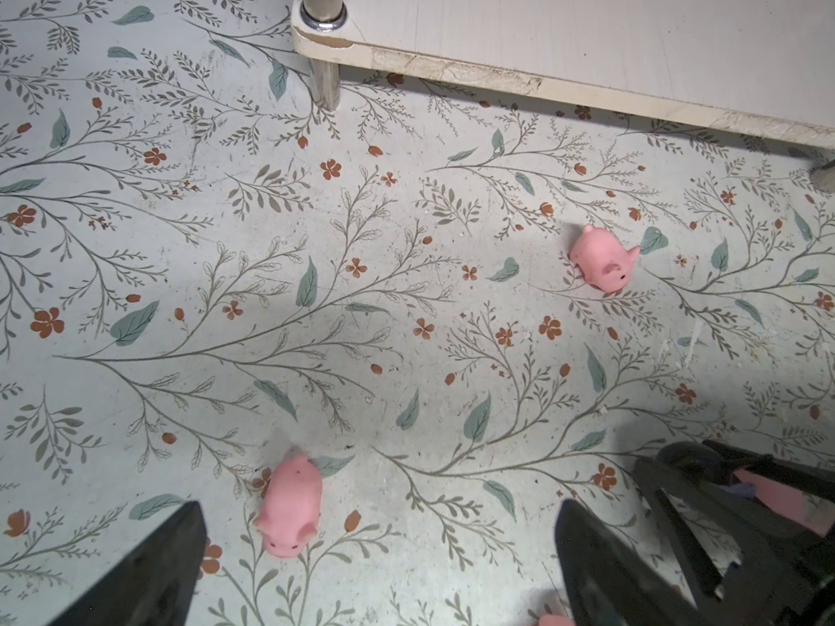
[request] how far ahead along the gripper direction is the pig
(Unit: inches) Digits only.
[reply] 2.7
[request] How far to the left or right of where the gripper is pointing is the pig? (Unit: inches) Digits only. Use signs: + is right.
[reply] -1.8
